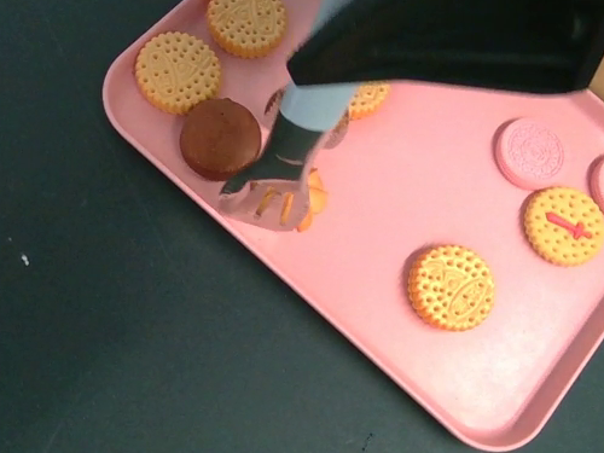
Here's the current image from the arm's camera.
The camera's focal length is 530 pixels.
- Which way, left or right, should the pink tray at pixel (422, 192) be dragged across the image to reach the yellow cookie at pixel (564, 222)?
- right
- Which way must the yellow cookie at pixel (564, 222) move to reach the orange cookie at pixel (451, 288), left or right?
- left
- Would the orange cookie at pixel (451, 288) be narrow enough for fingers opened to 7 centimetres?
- yes
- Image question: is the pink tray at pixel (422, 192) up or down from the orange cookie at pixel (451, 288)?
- up
